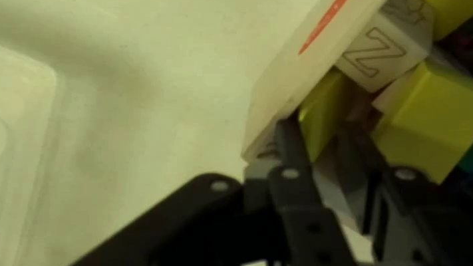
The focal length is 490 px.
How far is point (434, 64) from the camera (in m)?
0.17
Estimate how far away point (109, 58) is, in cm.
23.1
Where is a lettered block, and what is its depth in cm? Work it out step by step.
Position in the image: (392, 45)
Endpoints: (359, 84), (427, 4)
Apparent span = sqrt((427 - 359)^2 + (84 - 4)^2) = 105 px
Actual span: about 3.9 cm
Depth = focal length * actual span / apparent span = 490 * 3.9 / 105 = 18.2 cm
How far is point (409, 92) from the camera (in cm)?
16.9
